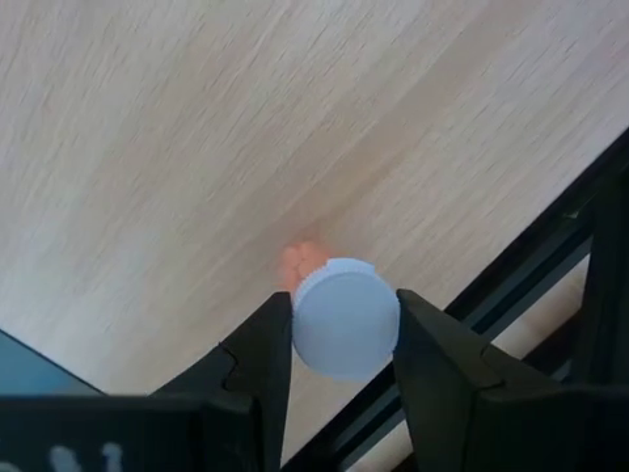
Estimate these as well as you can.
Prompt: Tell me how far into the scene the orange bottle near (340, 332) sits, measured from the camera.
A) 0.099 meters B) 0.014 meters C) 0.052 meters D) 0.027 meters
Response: A

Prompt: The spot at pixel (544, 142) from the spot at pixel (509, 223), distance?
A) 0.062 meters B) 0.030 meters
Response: B

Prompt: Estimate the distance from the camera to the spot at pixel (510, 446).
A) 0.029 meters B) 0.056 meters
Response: B

